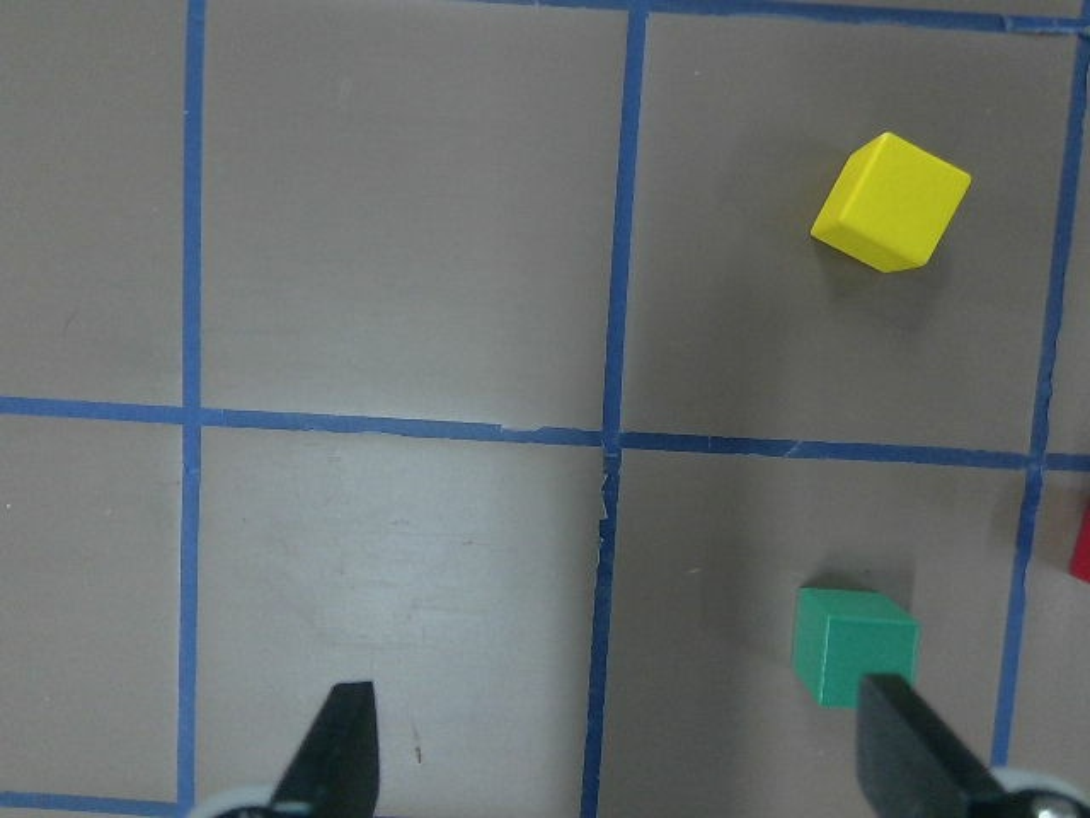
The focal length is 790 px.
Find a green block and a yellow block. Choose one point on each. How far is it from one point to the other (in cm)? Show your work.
Green block: at (854, 634), depth ≈ 40.7 cm
Yellow block: at (894, 196), depth ≈ 38.7 cm
Offset across the image ≈ 22.1 cm
Depth offset = 40.7 - 38.7 = 2.0 cm
Straight-line distance = sqrt(offset across the image^2 + depth offset^2) = sqrt(22.1^2 + 2.0^2) = 22.2 cm
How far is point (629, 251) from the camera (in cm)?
44.0
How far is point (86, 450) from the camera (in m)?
0.452
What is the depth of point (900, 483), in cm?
45.1
